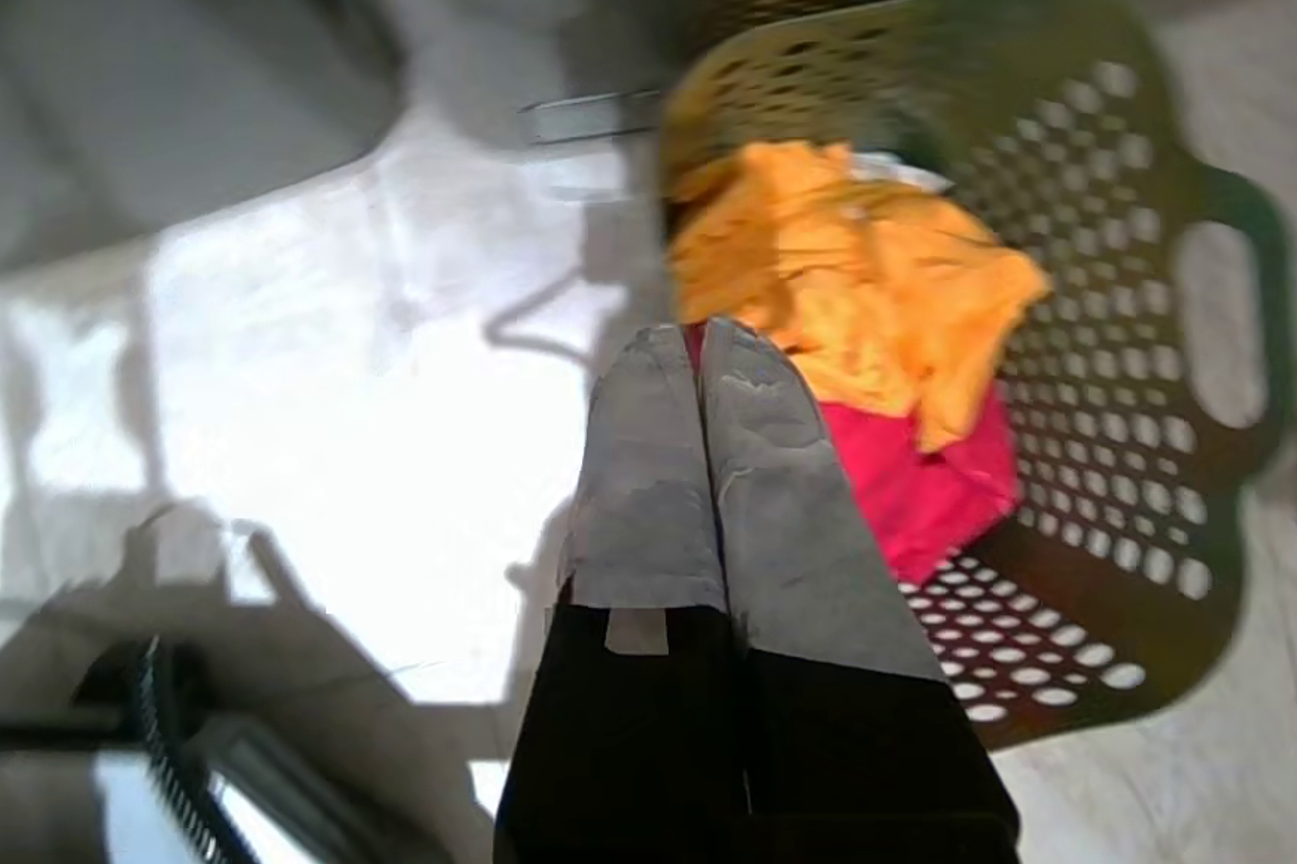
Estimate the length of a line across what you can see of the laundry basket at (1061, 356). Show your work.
Real size ≈ 37.7 cm
Opposite edges: (863, 7), (1226, 647)
Size in the image = √((1226 − 863)² + (647 − 7)²) = 736 px
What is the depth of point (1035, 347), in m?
0.66
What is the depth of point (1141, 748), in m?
0.80
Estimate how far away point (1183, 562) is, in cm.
53.3
